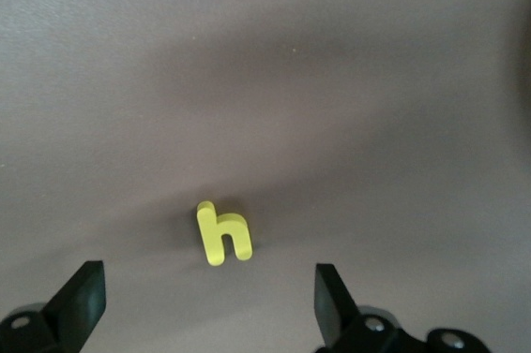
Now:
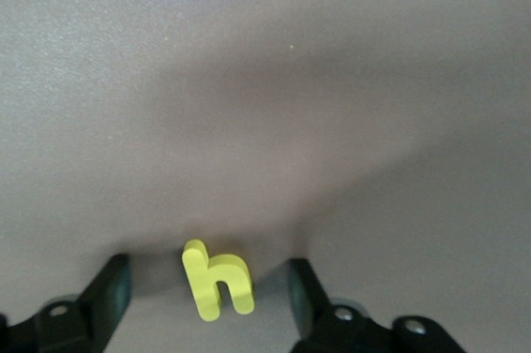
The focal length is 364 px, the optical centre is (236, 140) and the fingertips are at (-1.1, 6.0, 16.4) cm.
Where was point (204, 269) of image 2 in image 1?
[214, 225]
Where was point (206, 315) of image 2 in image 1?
[213, 260]
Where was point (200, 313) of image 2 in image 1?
[209, 258]
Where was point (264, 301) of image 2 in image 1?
[260, 250]
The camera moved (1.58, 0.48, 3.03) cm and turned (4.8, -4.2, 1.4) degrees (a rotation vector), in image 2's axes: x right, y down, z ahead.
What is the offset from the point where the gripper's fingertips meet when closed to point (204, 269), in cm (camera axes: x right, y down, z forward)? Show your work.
In image 1: (214, 225)
Lens distortion: small
Without the rotation = (214, 225) rotated by (-4.8, 4.2, -1.4) degrees = (243, 258)
Parallax in x = 243 - 204 = 39 px
Pixels from centre = 243 - 236 = 7 px
Depth = (focal length · move right - pixels from centre · move ahead) / parallax = (364 · 1.58 - 7 · 3.03) / 39 = (575.12 - 21.21) / 39 = 553.91 / 39 = 14.2 cm
Right of the camera = (x - centre x) · depth / focal length = (204 - 236) · 14.2 / 364 = -1.2 cm
Down from the camera = (y - centre y) · depth / focal length = (269 - 140) · 14.2 / 364 = 5.0 cm
Offset = (right, down, depth) - fingertips = (-1.2, 5.0, 14.2) - (-1.1, 6.0, 16.4) = (-0.1, -1.0, -2.2) cm
If I closed now, would that point be between the fingertips? maybe
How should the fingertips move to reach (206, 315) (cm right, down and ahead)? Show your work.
In image 1: (213, 260)
Lens distortion: small
Without the rotation = (213, 260) rotated by (-4.8, 4.2, -1.4) degrees = (243, 295)
Parallax in x = 243 - 206 = 37 px
Pixels from centre = 243 - 236 = 7 px
Depth = (focal length · move right - pixels from centre · move ahead) / parallax = (364 · 1.58 - 7 · 3.03) / 37 = (575.12 - 21.21) / 37 = 553.91 / 37 = 15.0 cm
Right of the camera = (x - centre x) · depth / focal length = (206 - 236) · 15.0 / 364 = -1.2 cm
Down from the camera = (y - centre y) · depth / focal length = (315 - 140) · 15.0 / 364 = 7.2 cm
Offset = (right, down, depth) - fingertips = (-1.2, 7.2, 15.0) - (-1.1, 6.0, 16.4) = (-0.1, 1.2, -1.4) cm
If I closed now, would that point be between the fingertips? maybe
